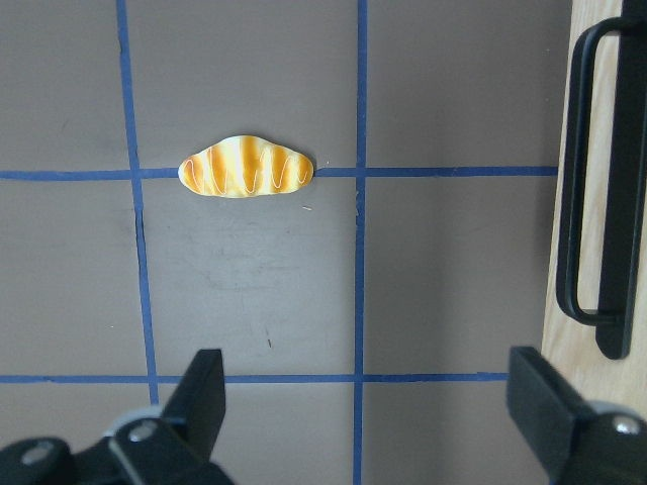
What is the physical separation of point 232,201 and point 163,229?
0.269 feet

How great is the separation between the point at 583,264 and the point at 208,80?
387 mm

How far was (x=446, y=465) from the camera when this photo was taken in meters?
0.576

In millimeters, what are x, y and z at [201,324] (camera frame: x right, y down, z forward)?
(-148, 95, 537)

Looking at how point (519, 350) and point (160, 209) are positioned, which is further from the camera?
point (160, 209)

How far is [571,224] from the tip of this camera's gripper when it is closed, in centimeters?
23.8

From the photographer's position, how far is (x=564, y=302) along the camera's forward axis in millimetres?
344

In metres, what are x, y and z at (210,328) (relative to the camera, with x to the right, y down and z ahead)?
(-0.138, 0.100, 0.538)

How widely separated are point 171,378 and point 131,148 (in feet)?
0.869

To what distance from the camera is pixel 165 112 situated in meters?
0.486

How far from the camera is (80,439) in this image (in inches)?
22.33

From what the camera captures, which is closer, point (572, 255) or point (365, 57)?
point (572, 255)

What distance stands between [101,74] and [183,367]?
0.329 meters

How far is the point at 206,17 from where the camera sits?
467 mm

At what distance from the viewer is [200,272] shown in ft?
1.718

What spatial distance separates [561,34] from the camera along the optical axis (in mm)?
472

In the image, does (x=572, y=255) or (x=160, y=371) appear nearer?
(x=572, y=255)

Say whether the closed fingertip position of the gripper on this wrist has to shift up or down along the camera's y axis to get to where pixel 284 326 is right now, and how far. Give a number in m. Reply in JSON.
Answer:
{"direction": "down", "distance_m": 0.059}

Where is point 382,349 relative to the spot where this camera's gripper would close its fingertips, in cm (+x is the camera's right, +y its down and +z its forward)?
(4.7, 8.6, 38.5)

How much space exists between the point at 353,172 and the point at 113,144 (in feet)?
0.827

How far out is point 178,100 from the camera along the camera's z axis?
484 mm

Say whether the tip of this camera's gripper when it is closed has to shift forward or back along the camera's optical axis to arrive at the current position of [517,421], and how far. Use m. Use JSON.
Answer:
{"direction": "back", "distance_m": 0.022}

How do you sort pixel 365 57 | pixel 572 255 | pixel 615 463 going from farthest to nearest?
pixel 365 57, pixel 572 255, pixel 615 463

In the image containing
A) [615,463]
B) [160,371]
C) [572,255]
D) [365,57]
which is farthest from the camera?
[160,371]

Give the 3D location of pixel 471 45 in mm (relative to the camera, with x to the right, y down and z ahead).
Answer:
(140, -196, 474)

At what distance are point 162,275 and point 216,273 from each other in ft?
0.199

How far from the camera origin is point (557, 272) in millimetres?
347
